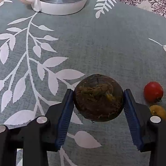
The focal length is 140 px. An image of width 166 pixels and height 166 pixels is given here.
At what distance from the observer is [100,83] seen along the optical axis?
0.372ft

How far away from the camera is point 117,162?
13.3cm

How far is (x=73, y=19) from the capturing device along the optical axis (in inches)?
11.23

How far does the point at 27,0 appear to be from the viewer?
9.73 inches

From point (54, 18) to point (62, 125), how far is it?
0.25m

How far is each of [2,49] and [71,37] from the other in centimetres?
12.2

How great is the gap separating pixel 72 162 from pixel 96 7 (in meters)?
0.35

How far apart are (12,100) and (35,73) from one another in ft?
0.16

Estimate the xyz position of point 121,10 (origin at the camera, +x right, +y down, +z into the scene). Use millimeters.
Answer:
(106, -203, 352)

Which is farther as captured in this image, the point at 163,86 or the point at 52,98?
the point at 163,86

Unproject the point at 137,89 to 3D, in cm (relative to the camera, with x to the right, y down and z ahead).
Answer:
(7.9, 1.1, 19.7)

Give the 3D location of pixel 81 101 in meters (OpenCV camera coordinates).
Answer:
(-0.001, 0.015, 0.112)

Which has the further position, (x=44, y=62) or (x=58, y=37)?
(x=58, y=37)

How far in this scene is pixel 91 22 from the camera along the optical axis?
289 millimetres

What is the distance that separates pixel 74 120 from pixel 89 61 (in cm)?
9.7

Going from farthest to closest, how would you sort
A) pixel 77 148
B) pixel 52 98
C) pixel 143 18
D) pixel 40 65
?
1. pixel 143 18
2. pixel 40 65
3. pixel 52 98
4. pixel 77 148

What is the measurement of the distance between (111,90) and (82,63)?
0.11 meters

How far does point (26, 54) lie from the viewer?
201 mm

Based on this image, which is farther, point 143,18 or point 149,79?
point 143,18

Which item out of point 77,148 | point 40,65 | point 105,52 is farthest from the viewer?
point 105,52

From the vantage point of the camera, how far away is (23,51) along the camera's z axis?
0.20 meters

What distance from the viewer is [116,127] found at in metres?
0.16

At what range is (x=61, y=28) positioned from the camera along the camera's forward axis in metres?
0.26
